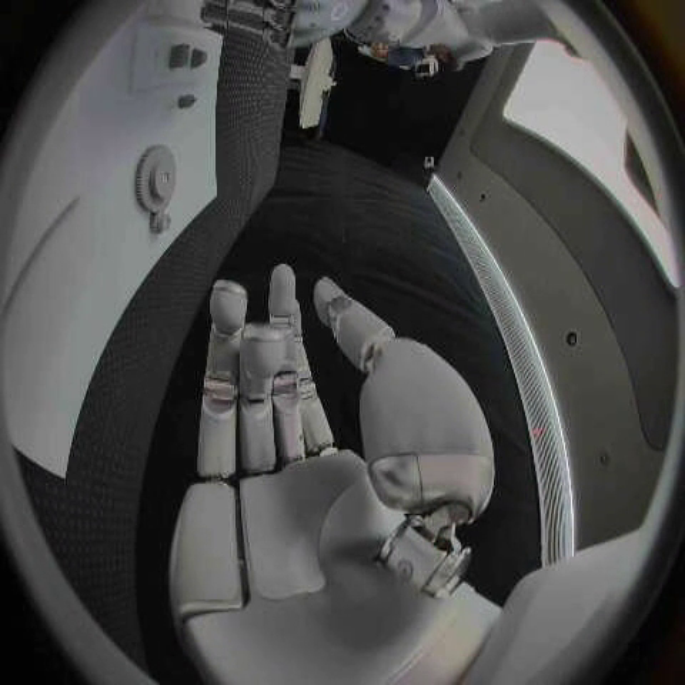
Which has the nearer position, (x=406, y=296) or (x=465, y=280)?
(x=406, y=296)

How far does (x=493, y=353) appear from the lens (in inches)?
44.41

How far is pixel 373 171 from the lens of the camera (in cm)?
212.2

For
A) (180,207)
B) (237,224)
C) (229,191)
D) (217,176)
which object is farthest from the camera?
(237,224)

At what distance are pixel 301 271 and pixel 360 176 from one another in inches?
64.11

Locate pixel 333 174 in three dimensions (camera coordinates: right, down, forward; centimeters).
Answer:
(-4.6, -135.3, 165.7)

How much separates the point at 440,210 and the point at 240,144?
9.432ft

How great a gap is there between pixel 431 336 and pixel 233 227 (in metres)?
0.99

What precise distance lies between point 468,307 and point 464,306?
60 mm

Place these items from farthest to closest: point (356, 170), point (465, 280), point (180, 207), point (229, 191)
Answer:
point (356, 170) > point (465, 280) > point (229, 191) > point (180, 207)

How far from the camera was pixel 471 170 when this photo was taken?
163.0 cm

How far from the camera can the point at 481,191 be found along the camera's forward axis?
151.6cm

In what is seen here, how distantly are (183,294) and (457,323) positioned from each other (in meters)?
1.37

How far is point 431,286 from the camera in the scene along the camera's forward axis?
4.009ft

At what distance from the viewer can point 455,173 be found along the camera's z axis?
1.91 m

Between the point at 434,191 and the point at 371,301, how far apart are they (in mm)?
2624

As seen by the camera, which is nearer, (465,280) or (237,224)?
(237,224)

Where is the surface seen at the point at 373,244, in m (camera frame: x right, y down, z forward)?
(0.241, -0.529, 1.226)

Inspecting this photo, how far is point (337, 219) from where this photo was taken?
125.2cm

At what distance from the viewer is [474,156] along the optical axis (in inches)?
60.91

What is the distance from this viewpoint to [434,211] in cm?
216.2

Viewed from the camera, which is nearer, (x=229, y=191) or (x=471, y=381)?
(x=229, y=191)

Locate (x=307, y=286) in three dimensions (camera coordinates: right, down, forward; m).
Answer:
(-0.143, -0.210, 0.882)
